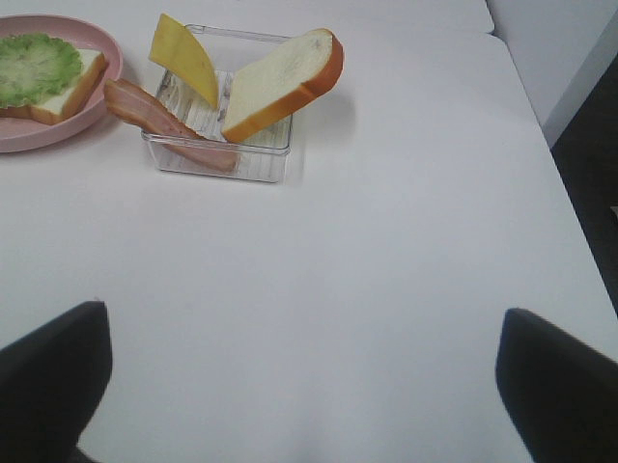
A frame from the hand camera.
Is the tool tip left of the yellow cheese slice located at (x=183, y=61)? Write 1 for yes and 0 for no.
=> 0
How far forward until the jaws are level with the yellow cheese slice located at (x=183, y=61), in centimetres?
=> 41.6 cm.
